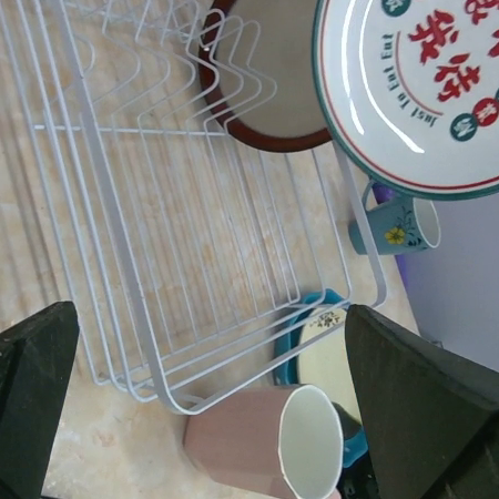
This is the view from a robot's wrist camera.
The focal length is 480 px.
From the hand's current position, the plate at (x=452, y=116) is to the right.
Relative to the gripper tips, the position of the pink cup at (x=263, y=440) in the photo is lower.
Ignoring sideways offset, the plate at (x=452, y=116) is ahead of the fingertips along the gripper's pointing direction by 7.5 inches.
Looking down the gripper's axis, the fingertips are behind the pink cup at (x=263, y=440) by 1.4 inches.
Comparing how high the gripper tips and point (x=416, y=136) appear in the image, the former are lower.
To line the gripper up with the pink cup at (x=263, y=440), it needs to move 1.5 inches right.
